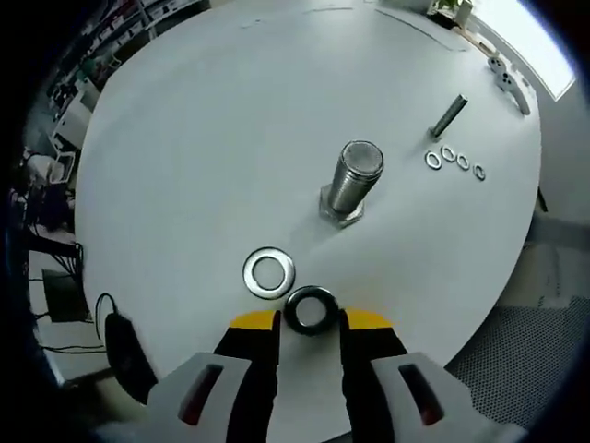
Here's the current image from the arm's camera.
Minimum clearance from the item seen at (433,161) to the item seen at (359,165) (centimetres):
8cm
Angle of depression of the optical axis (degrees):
77°
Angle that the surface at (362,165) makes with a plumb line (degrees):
87°
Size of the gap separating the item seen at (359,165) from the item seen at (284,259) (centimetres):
3cm
